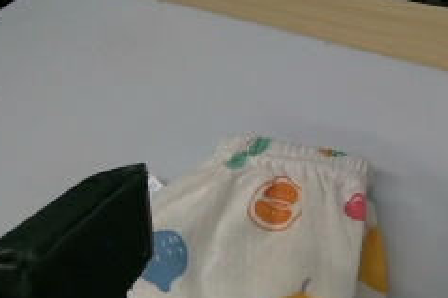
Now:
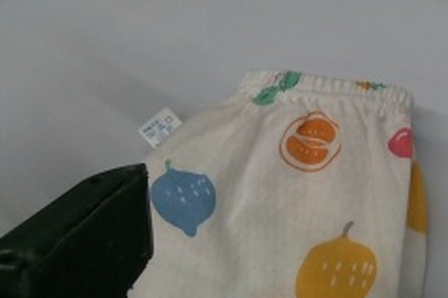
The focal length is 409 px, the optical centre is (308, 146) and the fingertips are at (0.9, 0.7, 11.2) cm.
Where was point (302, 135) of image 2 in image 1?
[269, 198]
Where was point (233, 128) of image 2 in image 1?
[207, 190]
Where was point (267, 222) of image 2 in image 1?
[235, 278]
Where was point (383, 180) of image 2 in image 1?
[338, 241]
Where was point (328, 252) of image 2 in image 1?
out of view
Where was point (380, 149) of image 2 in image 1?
[337, 212]
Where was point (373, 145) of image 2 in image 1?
[331, 208]
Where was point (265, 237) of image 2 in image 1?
[233, 292]
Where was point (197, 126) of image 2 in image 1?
[176, 190]
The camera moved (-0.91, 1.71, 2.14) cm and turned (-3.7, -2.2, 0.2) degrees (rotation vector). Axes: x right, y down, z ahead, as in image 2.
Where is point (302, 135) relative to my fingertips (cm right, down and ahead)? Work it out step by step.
Same point in image 1: (269, 198)
Lens distortion: small
With the camera's turn undone = (269, 198) rotated by (3.7, 2.2, -0.2) degrees = (285, 171)
Shift in y = 171 - 135 = 36 px
Pixels from centre = 171 - 146 = 25 px
Depth = (focal length * move down - pixels from centre * move ahead) / shift = (409 * 1.71 - 25 * 2.14) / 36 = (699.39 - 53.5) / 36 = 645.89 / 36 = 17.9 cm
Right of the camera = (x - centre x) * depth / focal length = (302 - 308) * 17.9 / 409 = -0.3 cm
Down from the camera = (y - centre y) * depth / focal length = (135 - 146) * 17.9 / 409 = -0.5 cm
From the fingertips = (right, down, depth) - fingertips = (-0.3, -0.5, 17.9) - (0.9, 0.7, 11.2) = (-1.2, -1.2, 6.7) cm
Would closing now pinch that exact spot? no
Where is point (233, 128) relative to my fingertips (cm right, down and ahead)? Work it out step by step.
Same point in image 1: (207, 190)
Lens distortion: small
With the camera's turn undone = (207, 190) rotated by (3.7, 2.2, -0.2) degrees = (224, 163)
Shift in y = 163 - 128 = 35 px
Pixels from centre = 163 - 146 = 17 px
Depth = (focal length * move down - pixels from centre * move ahead) / shift = (409 * 1.71 - 17 * 2.14) / 35 = (699.39 - 36.38) / 35 = 663.01 / 35 = 18.9 cm
Right of the camera = (x - centre x) * depth / focal length = (233 - 308) * 18.9 / 409 = -3.5 cm
Down from the camera = (y - centre y) * depth / focal length = (128 - 146) * 18.9 / 409 = -0.8 cm
From the fingertips = (right, down, depth) - fingertips = (-3.5, -0.8, 18.9) - (0.9, 0.7, 11.2) = (-4.4, -1.5, 7.7) cm
Would closing now pinch that exact spot? no
